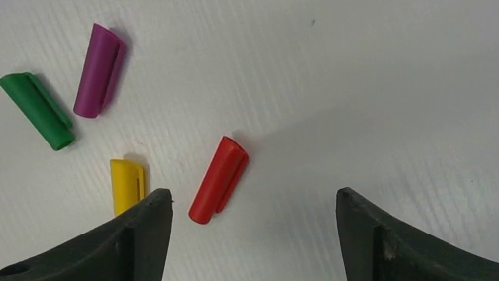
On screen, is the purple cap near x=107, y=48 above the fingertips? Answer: yes
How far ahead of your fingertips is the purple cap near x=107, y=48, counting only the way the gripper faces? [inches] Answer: 2.5 in
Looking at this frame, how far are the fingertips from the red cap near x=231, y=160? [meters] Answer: 0.027 m
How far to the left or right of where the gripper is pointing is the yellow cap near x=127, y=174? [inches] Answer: left 2.3 in
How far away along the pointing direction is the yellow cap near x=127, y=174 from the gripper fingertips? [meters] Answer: 0.025 m
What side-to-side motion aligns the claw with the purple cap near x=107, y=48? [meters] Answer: left 0.065 m
